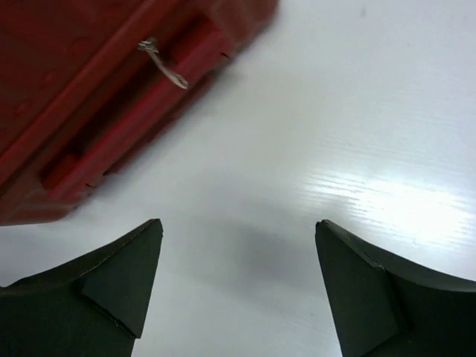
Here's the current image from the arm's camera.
how far left or right do the fingers have to go to be in line with the luggage at pixel (86,98)
[meters] Round it. Just the number. Positive means right. -> -0.12
how far is the luggage at pixel (86,98) in front of gripper along the direction its pointing
[meters] Round it. Just the number. -> 0.12
